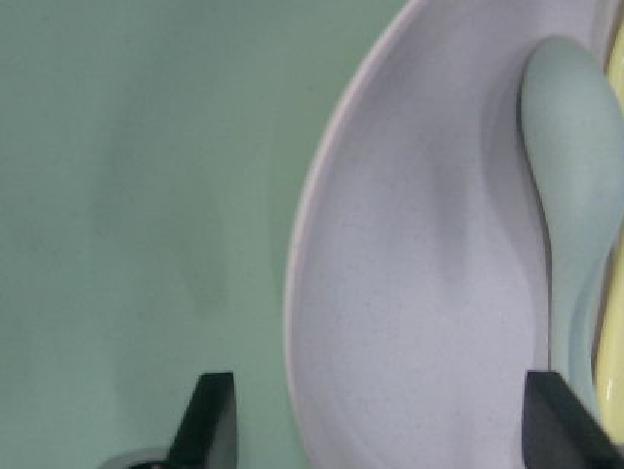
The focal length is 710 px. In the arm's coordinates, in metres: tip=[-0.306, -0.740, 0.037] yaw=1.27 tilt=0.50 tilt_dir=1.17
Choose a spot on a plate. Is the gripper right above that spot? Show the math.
Plate: at (416, 308)
Where the gripper would land: (328, 367)
Gap right in the picture: about 0.031 m
Gap up in the picture: about 0.009 m
Picture right, in the arm's axes = (cos(yaw), sin(yaw)) = (cos(1.27), sin(1.27)) = (0.296, 0.955)
Picture up, in the arm's axes = (-sin(yaw), cos(yaw)) = (-0.955, 0.296)
Move = gap right * picture right + gap up * picture up = 0.031 * (0.296, 0.955) + 0.009 * (-0.955, 0.296) = (0.001, 0.032) m
Goal = tip + move = (-0.306, -0.740) + (0.001, 0.032) = (-0.305, -0.708) m
Length of the move = sqrt(0.001^2 + 0.032^2) = 0.032 m
Lined up (within 0.02 m)? 0.032 >= 0.02, so no
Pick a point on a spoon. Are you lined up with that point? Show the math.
Spoon: at (576, 133)
Where the gripper would land: (328, 367)
Gap right in the picture: about 0.069 m
Gap up in the picture: about 0.055 m
Picture right, in the arm's axes = (cos(yaw), sin(yaw)) = (cos(1.27), sin(1.27)) = (0.296, 0.955)
Picture up, in the arm's axes = (-sin(yaw), cos(yaw)) = (-0.955, 0.296)
Move = gap right * picture right + gap up * picture up = 0.069 * (0.296, 0.955) + 0.055 * (-0.955, 0.296) = (-0.032, 0.082) m
Goal = tip + move = (-0.306, -0.740) + (-0.032, 0.082) = (-0.338, -0.658) m
Length of the move = sqrt((-0.032)^2 + 0.082^2) = 0.088 m
Lined up (within 0.02 m)? 0.088 >= 0.02, so no
